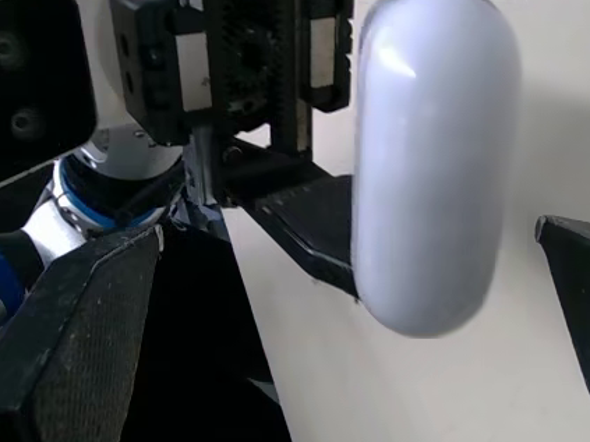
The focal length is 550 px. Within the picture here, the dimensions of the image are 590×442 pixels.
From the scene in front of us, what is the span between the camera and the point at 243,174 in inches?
5.89

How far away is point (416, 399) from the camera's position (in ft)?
0.829

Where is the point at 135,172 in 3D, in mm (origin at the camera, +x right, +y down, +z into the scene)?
(-78, -24, 267)

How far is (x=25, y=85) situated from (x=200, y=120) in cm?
4.1

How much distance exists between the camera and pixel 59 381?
0.064 m

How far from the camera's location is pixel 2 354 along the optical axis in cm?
6.3

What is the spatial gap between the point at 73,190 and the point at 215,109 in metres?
0.166

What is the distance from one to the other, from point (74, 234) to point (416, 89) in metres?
0.263

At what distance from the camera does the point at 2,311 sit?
0.297 metres

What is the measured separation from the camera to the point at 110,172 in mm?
264

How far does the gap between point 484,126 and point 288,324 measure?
29.9 cm

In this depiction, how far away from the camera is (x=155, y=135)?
0.136 metres

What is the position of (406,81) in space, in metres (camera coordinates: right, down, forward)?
(0.014, -0.017, 0.067)

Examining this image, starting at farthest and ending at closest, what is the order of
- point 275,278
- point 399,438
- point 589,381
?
point 275,278 → point 399,438 → point 589,381

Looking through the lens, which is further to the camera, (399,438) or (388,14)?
(399,438)

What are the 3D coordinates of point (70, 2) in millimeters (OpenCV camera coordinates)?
(-55, -54, 132)

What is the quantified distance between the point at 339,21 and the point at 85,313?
112 millimetres

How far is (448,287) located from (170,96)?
3.24 inches

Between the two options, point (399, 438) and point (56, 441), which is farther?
point (399, 438)

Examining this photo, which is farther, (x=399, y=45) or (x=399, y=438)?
(x=399, y=438)

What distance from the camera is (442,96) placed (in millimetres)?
66

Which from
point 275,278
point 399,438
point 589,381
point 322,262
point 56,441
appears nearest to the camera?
point 56,441

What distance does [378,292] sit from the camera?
0.082 meters
